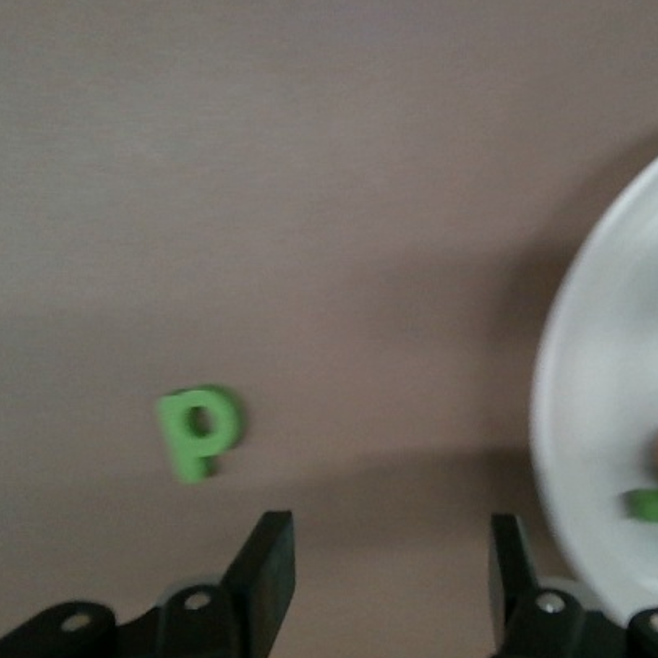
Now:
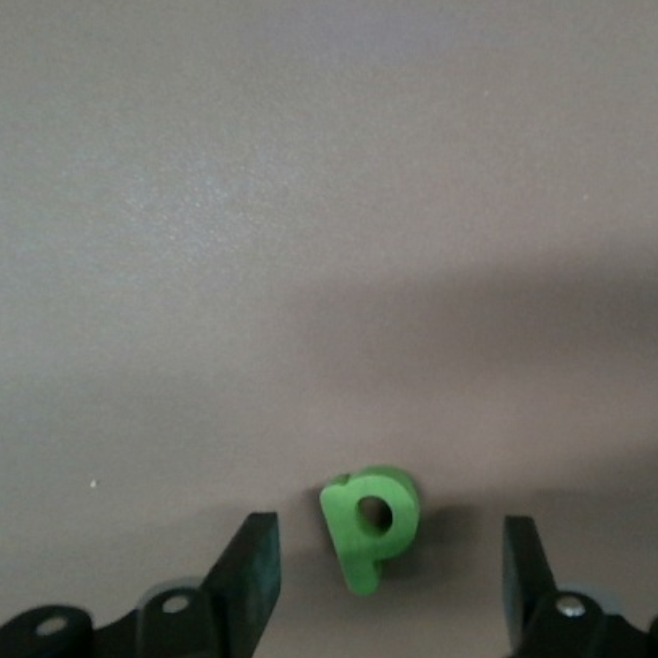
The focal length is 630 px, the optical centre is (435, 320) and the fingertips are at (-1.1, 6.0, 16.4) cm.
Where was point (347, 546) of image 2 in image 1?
[176, 444]
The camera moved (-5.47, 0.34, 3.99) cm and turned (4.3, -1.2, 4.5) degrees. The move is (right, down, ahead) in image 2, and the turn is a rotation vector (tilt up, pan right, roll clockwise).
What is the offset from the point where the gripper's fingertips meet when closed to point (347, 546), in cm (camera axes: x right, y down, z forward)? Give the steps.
Same point in image 1: (176, 444)
Lens distortion: small
Without the rotation = (176, 444) rotated by (-4.3, 1.2, -4.5) degrees = (199, 512)
Disparity in x = 199 - 347 = -148 px
Pixels from centre = 199 - 435 = -236 px
Depth = (focal length * move right - pixels from centre * move ahead) / disparity = (630 * (-5.47) - (-236) * 3.99) / (-148) = (-3446.1 - (-941.64)) / (-148) = -2504.46 / (-148) = 16.9 cm
Right of the camera = (x - centre x) * depth / focal length = (347 - 435) * 16.9 / 630 = -2.4 cm
Down from the camera = (y - centre y) * depth / focal length = (546 - 320) * 16.9 / 630 = 6.1 cm
Offset = (right, down, depth) - fingertips = (-2.4, 6.1, 16.9) - (-1.1, 6.0, 16.4) = (-1.3, 0.1, 0.5) cm
Is that point where the fingertips would close? maybe
